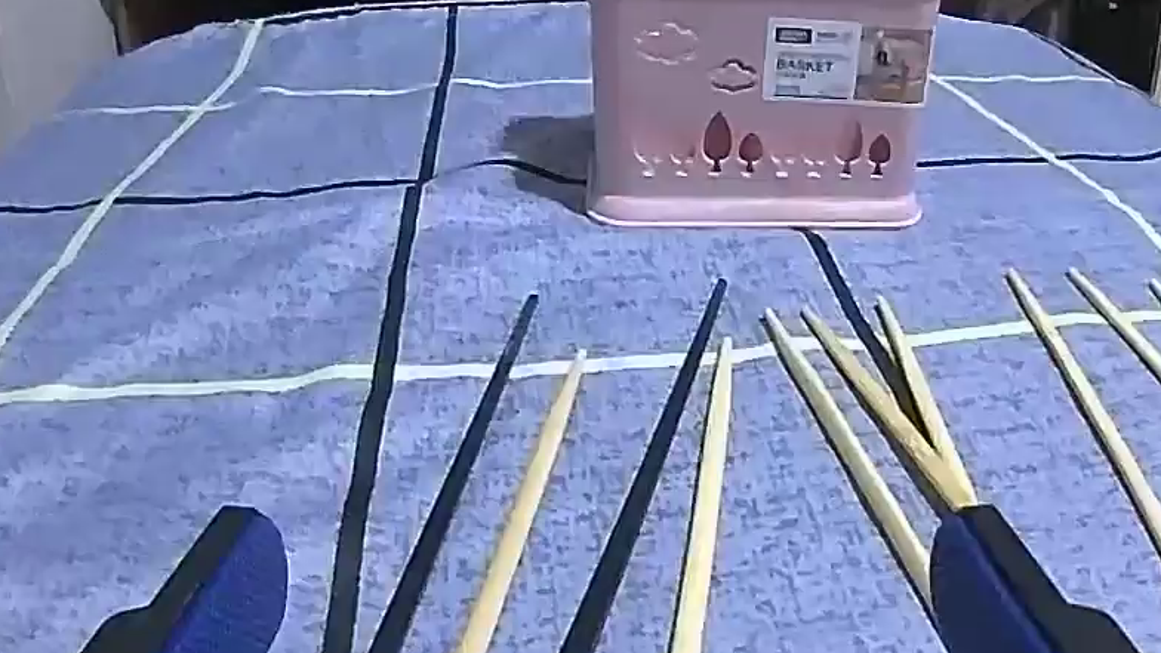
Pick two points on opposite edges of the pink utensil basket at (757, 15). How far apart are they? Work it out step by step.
Physical size ≈ 13.9 cm
Opposite edges: (592, 50), (930, 54)
Size in pixels = √((930 − 592)² + (54 − 50)²) = 338 px
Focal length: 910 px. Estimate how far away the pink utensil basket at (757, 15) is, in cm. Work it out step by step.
Depth = focal length × physical size ÷ size in pixels = 910 × 13.9 ÷ 338 = 37.4 cm
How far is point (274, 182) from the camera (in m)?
0.426
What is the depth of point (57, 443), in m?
0.247
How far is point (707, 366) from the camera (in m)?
0.294
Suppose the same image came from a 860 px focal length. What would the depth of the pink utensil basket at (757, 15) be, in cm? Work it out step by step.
Depth = focal length × physical size ÷ size in pixels = 860 × 13.9 ÷ 338 = 35.4 cm
